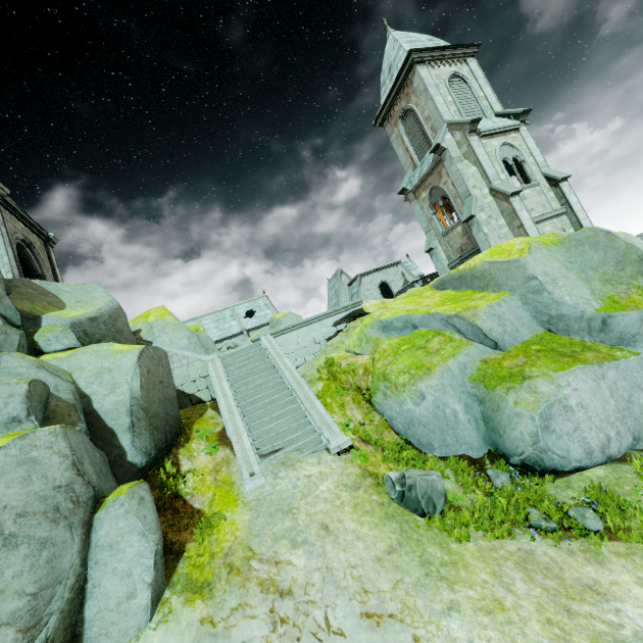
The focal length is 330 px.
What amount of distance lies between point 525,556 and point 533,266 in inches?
356

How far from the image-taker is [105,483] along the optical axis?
716cm

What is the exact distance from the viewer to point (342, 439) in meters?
9.60

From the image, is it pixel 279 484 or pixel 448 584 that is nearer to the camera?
pixel 448 584

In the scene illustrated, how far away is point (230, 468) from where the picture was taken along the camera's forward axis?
9477mm

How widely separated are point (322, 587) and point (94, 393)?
22.9 ft

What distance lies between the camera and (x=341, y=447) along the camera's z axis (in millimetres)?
9454

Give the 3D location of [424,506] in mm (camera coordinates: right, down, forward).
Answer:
(2317, 4190, 7386)

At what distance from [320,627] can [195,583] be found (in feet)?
8.93

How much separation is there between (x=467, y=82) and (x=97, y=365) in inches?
1027

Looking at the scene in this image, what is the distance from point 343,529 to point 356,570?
912 millimetres

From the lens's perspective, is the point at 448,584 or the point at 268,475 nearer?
the point at 448,584

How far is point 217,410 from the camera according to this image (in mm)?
12652

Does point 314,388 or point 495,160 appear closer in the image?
point 314,388

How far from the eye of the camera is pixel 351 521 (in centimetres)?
747

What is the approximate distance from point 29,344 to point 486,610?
1232 centimetres

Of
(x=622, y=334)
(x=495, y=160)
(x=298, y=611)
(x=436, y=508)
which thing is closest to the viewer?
(x=298, y=611)

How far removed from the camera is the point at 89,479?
6.18 meters

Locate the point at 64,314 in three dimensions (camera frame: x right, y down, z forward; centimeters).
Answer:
(-823, -20, 1045)

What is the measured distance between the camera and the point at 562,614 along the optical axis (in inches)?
224

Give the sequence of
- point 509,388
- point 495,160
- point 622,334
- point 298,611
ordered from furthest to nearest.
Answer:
1. point 495,160
2. point 622,334
3. point 509,388
4. point 298,611

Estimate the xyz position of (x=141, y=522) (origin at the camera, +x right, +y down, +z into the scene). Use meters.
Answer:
(-3.52, 3.93, 6.39)

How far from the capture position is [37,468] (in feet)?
18.1
